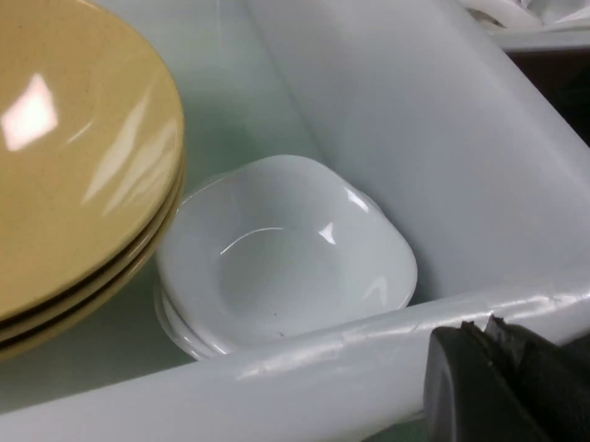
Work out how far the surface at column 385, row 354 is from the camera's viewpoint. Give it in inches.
6.5 inches
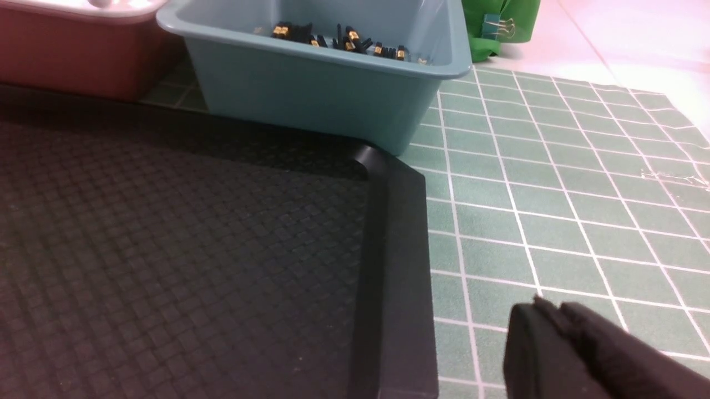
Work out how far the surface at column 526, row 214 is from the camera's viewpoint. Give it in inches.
14.7 inches
